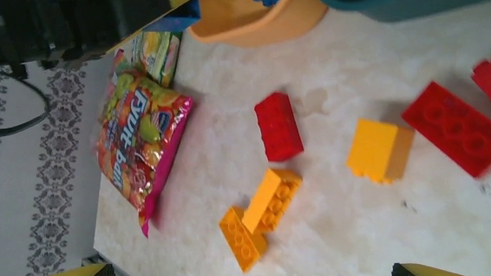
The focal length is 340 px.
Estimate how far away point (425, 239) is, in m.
0.244
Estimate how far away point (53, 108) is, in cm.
68.2
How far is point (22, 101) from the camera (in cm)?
64.4
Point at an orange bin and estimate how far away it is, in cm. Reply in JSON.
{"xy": [236, 20], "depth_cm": 40.9}
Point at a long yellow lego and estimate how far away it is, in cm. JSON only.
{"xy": [268, 205], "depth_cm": 31.6}
